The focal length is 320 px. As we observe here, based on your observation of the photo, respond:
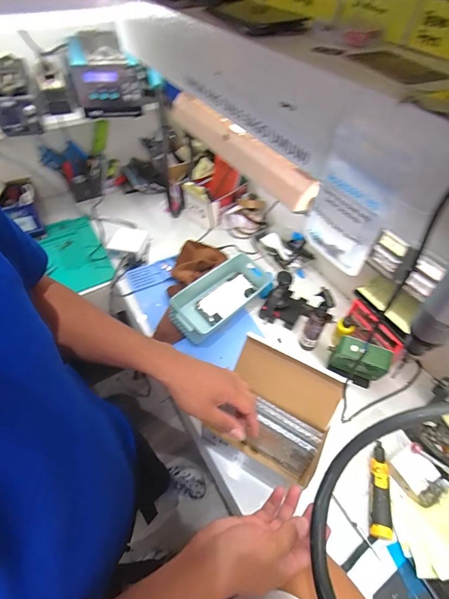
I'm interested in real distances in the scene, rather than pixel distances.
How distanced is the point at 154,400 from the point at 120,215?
83.5 centimetres

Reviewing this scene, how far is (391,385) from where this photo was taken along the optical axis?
25.74 inches

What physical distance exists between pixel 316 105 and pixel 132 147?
2.900 ft

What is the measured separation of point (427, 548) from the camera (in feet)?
1.530

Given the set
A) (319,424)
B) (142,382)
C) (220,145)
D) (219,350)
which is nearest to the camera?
(220,145)

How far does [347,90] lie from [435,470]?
582 millimetres

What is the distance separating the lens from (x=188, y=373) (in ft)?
1.415

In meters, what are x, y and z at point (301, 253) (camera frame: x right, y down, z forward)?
(0.205, -0.122, 0.852)

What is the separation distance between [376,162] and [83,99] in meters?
0.702

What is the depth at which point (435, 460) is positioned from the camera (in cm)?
53.9

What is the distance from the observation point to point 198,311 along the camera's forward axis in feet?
2.322

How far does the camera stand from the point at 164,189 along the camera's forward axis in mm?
1001

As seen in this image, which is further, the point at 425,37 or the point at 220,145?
the point at 220,145

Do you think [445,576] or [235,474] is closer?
[445,576]

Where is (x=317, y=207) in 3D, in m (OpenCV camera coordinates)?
(0.098, -0.097, 0.337)

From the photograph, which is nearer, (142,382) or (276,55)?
(276,55)

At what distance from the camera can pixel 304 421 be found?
1.690ft

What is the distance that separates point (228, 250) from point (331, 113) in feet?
1.936

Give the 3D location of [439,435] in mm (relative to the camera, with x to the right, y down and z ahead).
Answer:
(388, 245, 576)

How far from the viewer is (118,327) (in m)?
0.440

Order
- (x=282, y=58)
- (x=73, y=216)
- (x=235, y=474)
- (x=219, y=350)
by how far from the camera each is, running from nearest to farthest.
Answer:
1. (x=282, y=58)
2. (x=235, y=474)
3. (x=219, y=350)
4. (x=73, y=216)

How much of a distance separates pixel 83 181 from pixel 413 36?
88.9 cm

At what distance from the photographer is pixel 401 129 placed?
9.39 inches
